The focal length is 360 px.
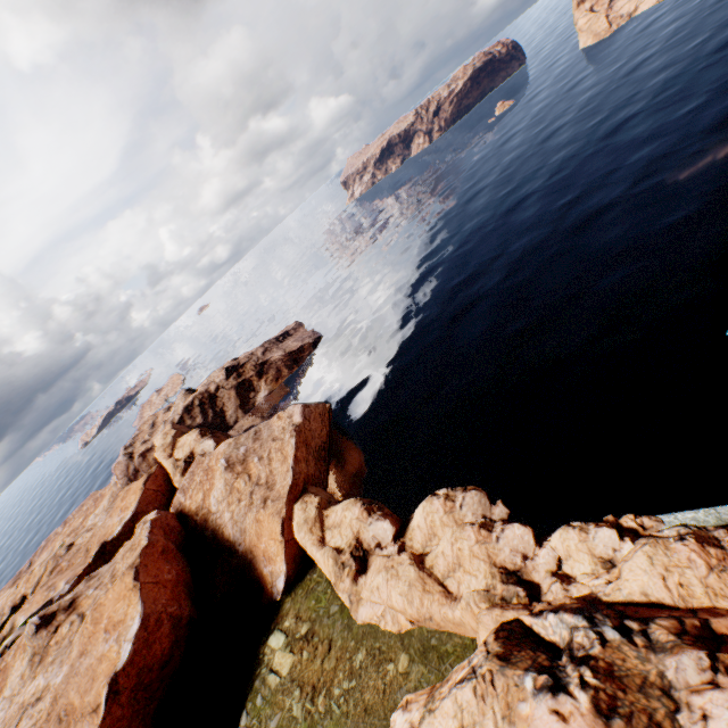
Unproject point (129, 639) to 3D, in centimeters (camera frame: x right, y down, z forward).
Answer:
(-2000, 2349, 3100)

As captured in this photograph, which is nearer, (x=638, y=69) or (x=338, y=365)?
(x=338, y=365)

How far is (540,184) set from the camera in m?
66.7

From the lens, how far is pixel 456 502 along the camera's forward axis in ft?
103

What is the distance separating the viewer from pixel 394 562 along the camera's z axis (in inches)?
1142

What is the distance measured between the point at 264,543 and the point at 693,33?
380 ft

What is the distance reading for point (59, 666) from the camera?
35.2 meters

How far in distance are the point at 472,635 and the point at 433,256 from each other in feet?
215

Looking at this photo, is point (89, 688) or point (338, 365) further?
point (338, 365)

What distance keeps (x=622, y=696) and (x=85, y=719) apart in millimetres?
37185

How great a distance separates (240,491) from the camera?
157 feet

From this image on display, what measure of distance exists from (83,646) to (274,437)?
87.4ft

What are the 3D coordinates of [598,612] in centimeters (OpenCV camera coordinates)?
(1056, 1117, 1636)

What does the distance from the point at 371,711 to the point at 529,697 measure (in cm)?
1354

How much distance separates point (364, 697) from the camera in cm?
2375

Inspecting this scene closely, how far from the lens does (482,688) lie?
50.6 ft

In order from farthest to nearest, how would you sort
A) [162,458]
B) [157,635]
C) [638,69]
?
[638,69] > [162,458] > [157,635]

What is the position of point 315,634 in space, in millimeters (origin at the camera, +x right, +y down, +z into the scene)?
(-4013, 22428, 30219)

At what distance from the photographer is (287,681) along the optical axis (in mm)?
28047

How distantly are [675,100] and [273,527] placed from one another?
8514cm

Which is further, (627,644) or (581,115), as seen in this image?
(581,115)

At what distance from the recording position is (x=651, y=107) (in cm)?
6062

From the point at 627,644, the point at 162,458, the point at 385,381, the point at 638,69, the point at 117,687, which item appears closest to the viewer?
the point at 627,644
